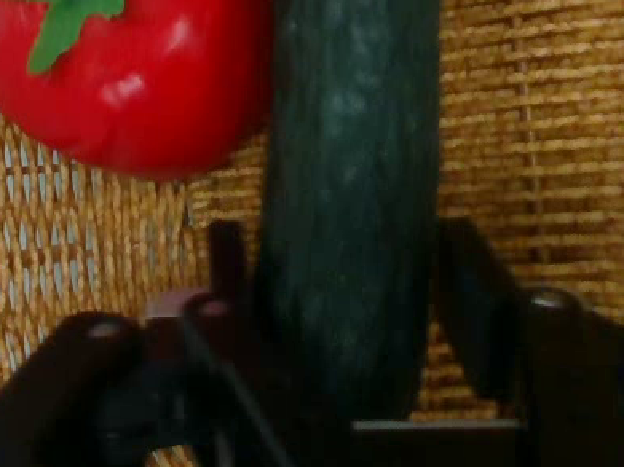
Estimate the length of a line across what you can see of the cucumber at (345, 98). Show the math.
Real size ≈ 2.9 cm
Edge pixels: (275, 96), (438, 102)
Apparent size = √((438 - 275)² + (102 - 96)²) = 163 px
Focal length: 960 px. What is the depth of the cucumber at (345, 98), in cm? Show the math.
Depth = focal length × real size / apparent size = 960 × 2.9 / 163 = 17.1 cm
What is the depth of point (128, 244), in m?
0.257
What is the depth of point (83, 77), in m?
0.206
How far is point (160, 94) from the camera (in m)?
0.203
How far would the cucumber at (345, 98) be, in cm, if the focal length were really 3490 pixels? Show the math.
Depth = focal length × real size / apparent size = 3490 × 2.9 / 163 = 62.1 cm
